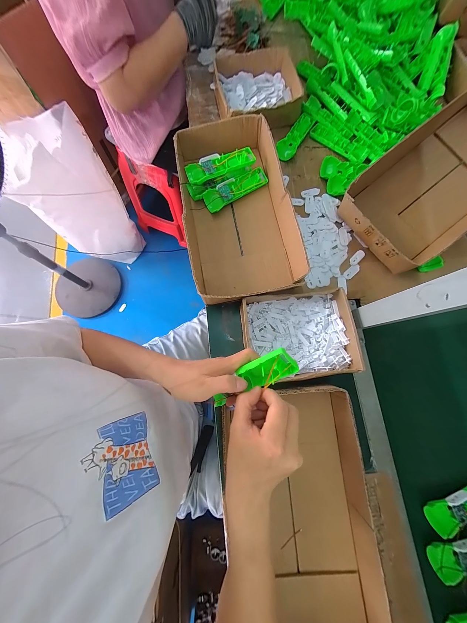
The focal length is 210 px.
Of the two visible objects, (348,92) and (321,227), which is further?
(348,92)

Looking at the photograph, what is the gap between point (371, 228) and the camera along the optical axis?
42.8cm

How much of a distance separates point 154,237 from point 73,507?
1.301 meters

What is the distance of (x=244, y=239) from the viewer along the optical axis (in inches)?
19.37

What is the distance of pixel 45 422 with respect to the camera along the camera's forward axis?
7.70 inches

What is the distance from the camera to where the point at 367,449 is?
40.9 cm

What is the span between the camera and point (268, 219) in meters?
0.476

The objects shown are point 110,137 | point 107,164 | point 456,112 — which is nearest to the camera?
point 456,112

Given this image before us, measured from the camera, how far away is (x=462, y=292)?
0.759 ft

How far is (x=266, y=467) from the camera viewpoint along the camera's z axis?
0.686 ft

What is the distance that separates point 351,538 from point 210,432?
32.5 centimetres

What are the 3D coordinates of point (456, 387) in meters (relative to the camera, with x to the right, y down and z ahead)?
(0.648, 0.221, 0.599)

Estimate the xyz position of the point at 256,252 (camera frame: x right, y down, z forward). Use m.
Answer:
(0.054, -0.134, 0.472)

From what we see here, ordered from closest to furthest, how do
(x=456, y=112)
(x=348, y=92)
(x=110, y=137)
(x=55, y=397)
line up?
1. (x=55, y=397)
2. (x=456, y=112)
3. (x=348, y=92)
4. (x=110, y=137)

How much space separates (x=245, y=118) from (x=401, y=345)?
86.4 cm

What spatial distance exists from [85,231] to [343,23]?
1139 millimetres

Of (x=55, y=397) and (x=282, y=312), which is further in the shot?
(x=282, y=312)

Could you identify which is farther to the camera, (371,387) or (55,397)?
(371,387)

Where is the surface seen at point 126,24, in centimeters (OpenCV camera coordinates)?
(-21.4, -57.3, 41.1)

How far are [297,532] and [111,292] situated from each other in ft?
4.189

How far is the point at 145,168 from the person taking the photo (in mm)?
839

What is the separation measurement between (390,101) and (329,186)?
0.338 m

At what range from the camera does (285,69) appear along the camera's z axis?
582mm
